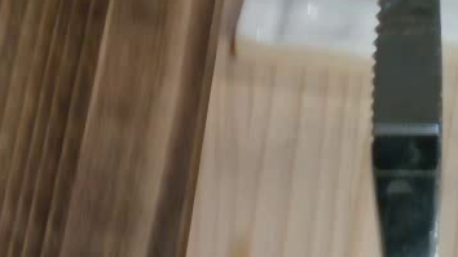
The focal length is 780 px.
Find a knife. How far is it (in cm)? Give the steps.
Location: (412, 198)
Edge pixels: (373, 120), (440, 120)
Apparent span = 440 - 373 = 67 px
Physical span ≈ 1.2 cm
Depth = focal length × physical span / apparent span = 780 × 1.2 / 67 = 14.0 cm
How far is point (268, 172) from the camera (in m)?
0.451
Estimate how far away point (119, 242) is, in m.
0.325
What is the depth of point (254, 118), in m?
0.462
